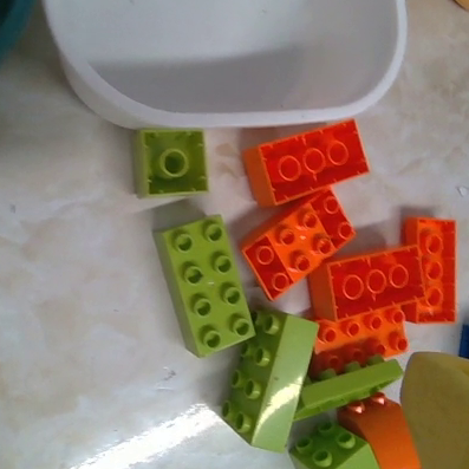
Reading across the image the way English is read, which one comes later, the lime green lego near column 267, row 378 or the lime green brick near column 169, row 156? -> The lime green lego.
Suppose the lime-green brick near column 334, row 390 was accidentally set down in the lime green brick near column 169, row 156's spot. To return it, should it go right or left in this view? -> Right.
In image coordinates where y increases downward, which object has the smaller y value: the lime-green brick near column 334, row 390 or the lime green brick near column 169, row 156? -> The lime green brick.
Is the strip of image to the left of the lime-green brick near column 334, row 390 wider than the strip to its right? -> Yes.
